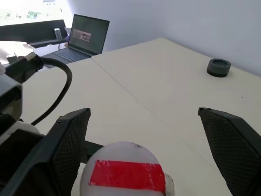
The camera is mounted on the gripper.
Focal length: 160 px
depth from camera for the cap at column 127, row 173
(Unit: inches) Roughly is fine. ~3 in
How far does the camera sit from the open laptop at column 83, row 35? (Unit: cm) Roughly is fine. ~97 cm
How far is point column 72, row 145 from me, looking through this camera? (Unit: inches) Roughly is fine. ~3 in
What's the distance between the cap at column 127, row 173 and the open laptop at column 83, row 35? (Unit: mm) ~1016 mm
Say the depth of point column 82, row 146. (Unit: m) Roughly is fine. ~0.09 m
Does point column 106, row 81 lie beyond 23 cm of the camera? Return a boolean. True
